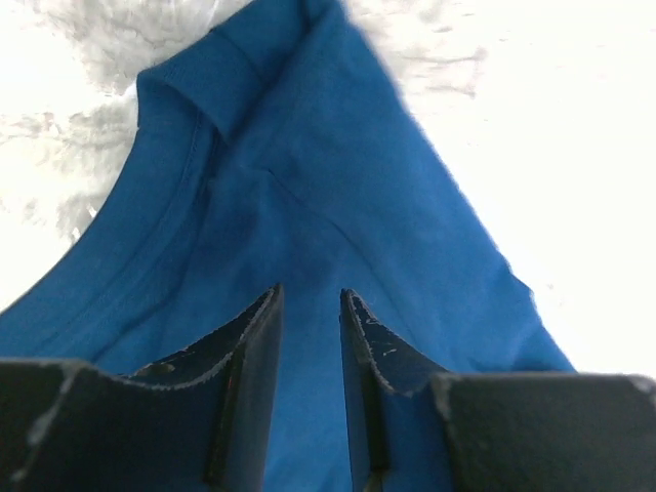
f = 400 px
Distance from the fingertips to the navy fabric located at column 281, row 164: 2 inches.
